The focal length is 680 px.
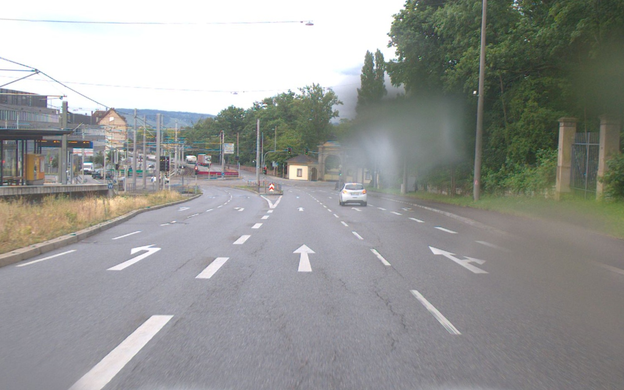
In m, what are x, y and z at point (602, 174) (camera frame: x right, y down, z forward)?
(11.92, -0.79, 27.47)

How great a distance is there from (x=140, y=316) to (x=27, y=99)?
2805 cm

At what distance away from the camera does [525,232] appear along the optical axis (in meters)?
20.2

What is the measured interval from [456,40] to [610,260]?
3635cm

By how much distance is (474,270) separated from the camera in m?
12.5

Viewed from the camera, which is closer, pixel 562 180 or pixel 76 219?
pixel 76 219

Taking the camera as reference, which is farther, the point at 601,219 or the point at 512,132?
the point at 512,132

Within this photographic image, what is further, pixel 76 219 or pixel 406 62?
pixel 406 62

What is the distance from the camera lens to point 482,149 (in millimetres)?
49077

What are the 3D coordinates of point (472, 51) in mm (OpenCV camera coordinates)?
(10880, -9285, 45525)

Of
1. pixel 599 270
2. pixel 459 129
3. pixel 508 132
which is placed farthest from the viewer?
pixel 459 129

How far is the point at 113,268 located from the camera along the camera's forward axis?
12.8 meters

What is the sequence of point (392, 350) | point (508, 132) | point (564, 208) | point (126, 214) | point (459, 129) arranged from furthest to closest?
point (459, 129) → point (508, 132) → point (126, 214) → point (564, 208) → point (392, 350)

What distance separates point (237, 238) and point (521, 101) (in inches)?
1119

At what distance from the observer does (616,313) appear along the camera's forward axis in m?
8.37

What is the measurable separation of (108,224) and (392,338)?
18.4 m

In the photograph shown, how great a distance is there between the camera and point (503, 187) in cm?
4049

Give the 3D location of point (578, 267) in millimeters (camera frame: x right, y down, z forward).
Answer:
(5201, 1343, 13100)

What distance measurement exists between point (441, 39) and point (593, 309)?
1984 inches

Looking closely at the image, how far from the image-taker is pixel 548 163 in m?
33.0

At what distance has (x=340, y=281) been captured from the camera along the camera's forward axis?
11.0 metres

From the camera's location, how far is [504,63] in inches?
1656

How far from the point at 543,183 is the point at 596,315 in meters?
26.9
